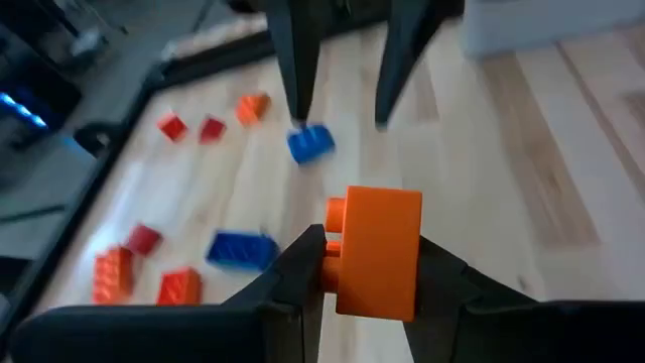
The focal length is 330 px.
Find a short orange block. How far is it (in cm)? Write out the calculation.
Pixel: (113, 265)
Edges: (94, 275), (132, 275)
Size in the image = 132 - 94 = 38 px
Physical size ≈ 4.0 cm
Distance = focal length · physical size / size in the image = 330 · 4.0 / 38 = 34.7 cm
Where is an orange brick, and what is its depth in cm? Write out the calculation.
Pixel: (379, 225)
Edges: (367, 316), (376, 188)
Size in the image = √((376 - 367)² + (316 - 188)²) = 128 px
Physical size ≈ 3.1 cm
Distance = focal length · physical size / size in the image = 330 · 3.1 / 128 = 8.0 cm
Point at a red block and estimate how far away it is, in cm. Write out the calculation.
Pixel: (144, 238)
Edges: (136, 253), (149, 228)
Size in the image = √((149 - 136)² + (253 - 228)²) = 28 px
Physical size ≈ 3.0 cm
Distance = focal length · physical size / size in the image = 330 · 3.0 / 28 = 35.4 cm
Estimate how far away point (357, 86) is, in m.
0.421
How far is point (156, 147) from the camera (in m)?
0.505
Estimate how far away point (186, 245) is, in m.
0.363
